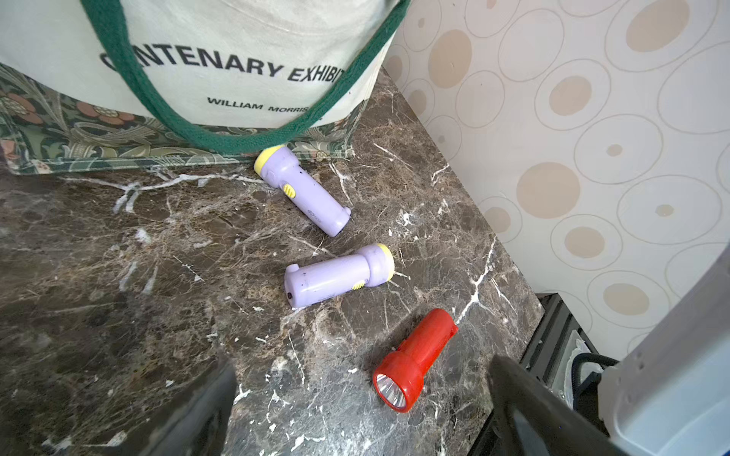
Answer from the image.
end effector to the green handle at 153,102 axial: 9 cm
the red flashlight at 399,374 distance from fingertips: 17 cm
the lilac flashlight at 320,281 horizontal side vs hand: left
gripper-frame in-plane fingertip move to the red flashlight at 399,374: right: 4 cm; down: 14 cm
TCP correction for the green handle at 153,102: left: 12 cm; up: 8 cm
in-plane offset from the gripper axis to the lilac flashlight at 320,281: left: 4 cm; down: 7 cm
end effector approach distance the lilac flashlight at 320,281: 14 cm
